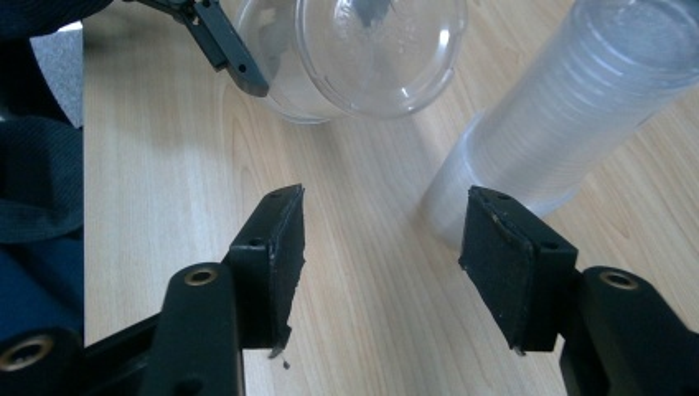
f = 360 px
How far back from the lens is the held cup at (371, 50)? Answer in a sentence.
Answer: Measured from the camera, the held cup at (371, 50) is 9.8cm away.
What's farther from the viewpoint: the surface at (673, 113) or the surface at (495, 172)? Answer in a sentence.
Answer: When the surface at (673, 113) and the surface at (495, 172) are compared by camera distance, the farther is the surface at (673, 113).
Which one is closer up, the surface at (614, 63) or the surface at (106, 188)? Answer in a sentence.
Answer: Comparing the surface at (614, 63) with the surface at (106, 188), the nearer to the camera is the surface at (614, 63).
